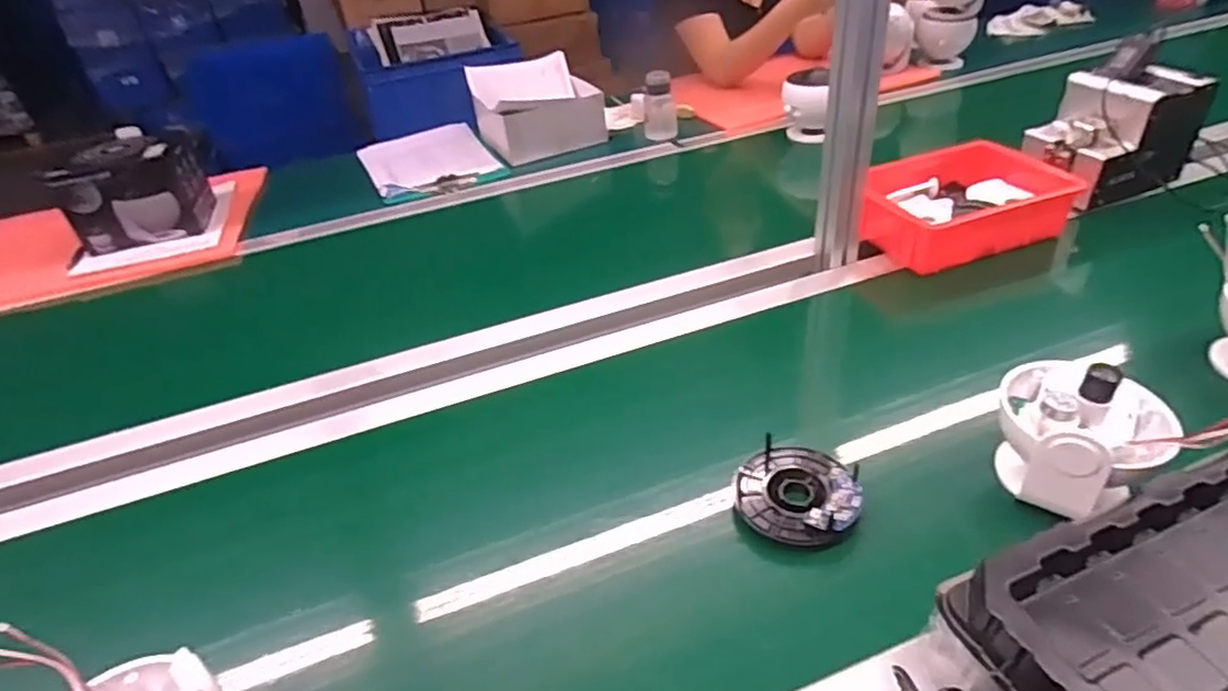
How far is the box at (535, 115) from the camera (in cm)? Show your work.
Endpoints: (476, 124), (604, 93)
Actual size ≈ 25.3 cm
Size in pixels = sqrt((604 - 476)^2 + (124 - 93)^2) = 132 px
Focal length ≈ 670 px
Depth = focal length * actual size / size in pixels = 670 * 25.3 / 132 = 128.4 cm
